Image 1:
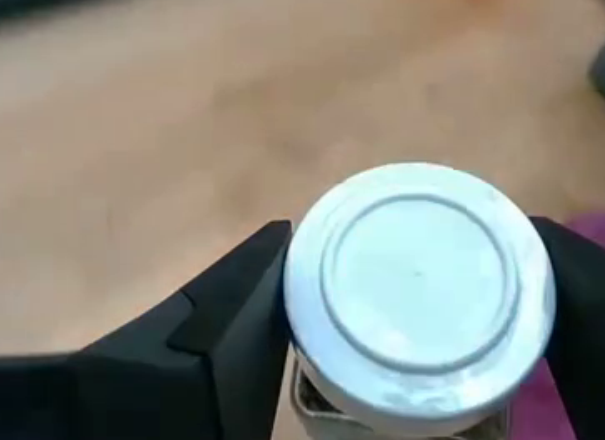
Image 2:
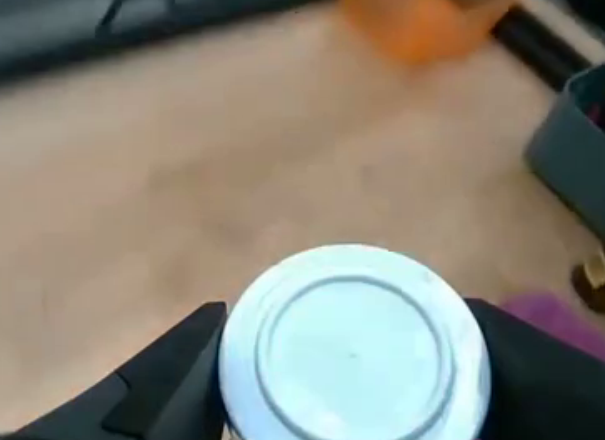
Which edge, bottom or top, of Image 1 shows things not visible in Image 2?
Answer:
bottom
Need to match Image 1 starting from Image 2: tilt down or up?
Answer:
down
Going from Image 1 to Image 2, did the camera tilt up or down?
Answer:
up
